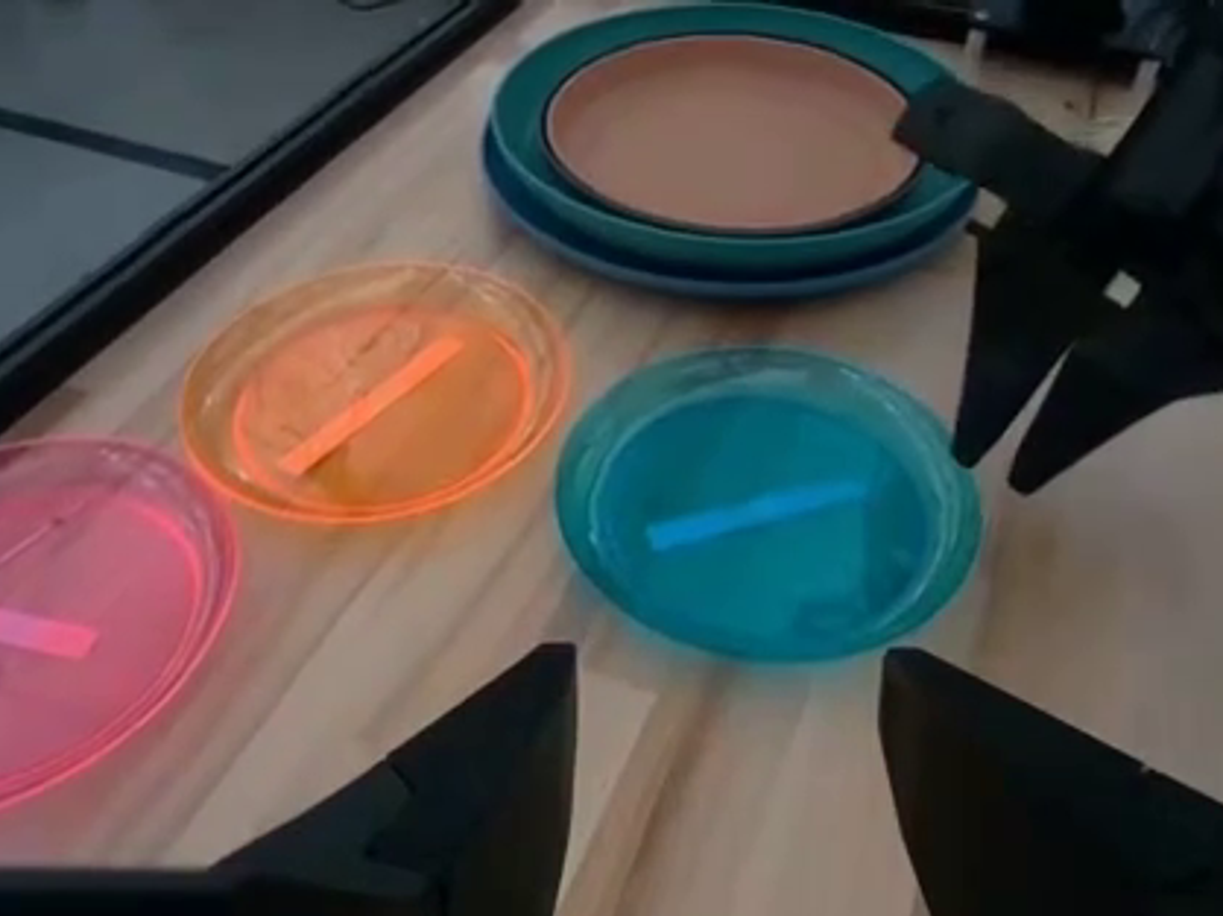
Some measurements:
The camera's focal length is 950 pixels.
For the blue plate at (765, 496) to end up at the translucent orange plate at (375, 393), does it shift right or left?
left
Does the width of the blue plate at (765, 496) exceed 9.1 cm?
yep
